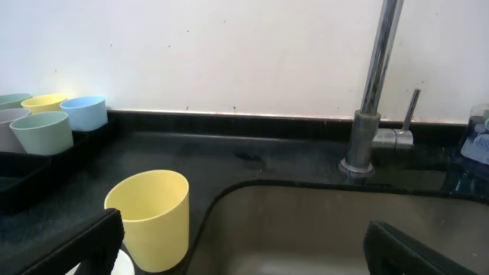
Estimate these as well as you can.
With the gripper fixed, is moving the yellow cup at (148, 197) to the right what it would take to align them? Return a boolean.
true
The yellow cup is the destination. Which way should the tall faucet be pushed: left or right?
left
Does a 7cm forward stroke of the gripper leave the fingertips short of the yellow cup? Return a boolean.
true
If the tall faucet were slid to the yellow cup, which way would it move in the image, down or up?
down
